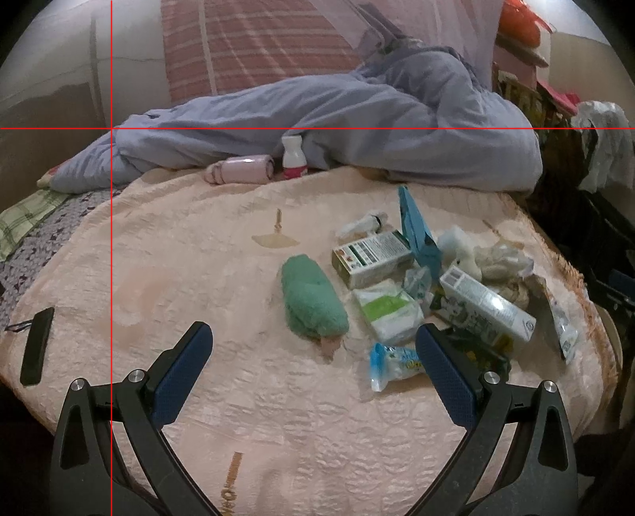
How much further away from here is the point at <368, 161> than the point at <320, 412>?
10.3 inches.
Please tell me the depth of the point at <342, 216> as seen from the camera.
16.4 inches.
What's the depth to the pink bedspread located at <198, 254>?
13.5 inches.
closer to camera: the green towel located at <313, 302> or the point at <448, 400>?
The point at <448, 400>.
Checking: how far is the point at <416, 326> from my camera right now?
8.8 inches.
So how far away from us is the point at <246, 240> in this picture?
14.6 inches.
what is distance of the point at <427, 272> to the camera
10.3 inches.
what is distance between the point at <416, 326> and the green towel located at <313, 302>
4.2 inches.
